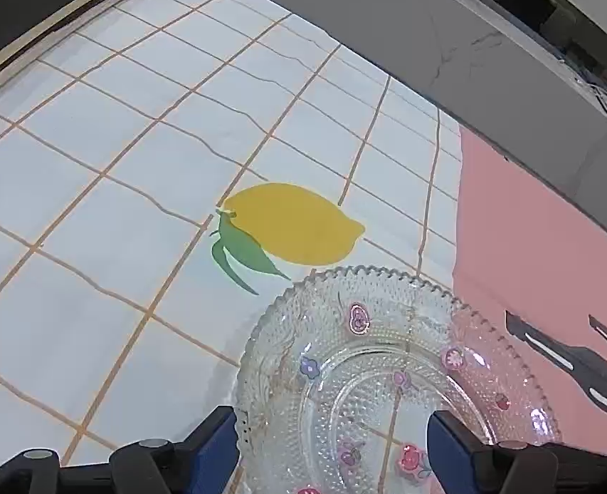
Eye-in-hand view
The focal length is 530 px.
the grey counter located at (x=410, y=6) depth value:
135 cm.
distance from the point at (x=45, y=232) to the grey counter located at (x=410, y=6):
139 cm.
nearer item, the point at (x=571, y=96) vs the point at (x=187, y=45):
The point at (x=187, y=45).
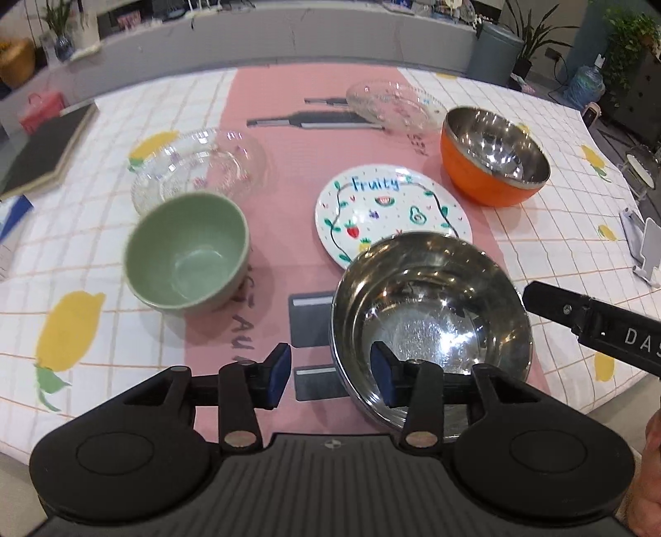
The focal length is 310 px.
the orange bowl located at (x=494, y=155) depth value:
31 cm.
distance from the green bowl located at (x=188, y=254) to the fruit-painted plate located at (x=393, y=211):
19 cm.
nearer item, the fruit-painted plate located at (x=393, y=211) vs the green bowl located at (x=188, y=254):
The green bowl.
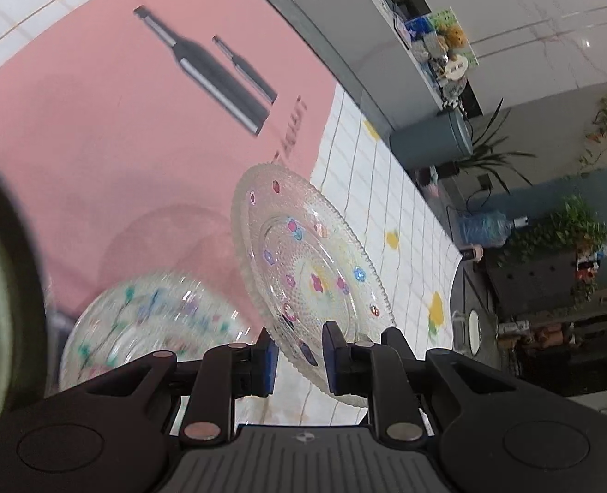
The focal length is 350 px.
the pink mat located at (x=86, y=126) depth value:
17 cm.
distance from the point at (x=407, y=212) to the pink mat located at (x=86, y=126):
48 cm.
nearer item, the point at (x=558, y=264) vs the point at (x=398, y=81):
The point at (x=398, y=81).
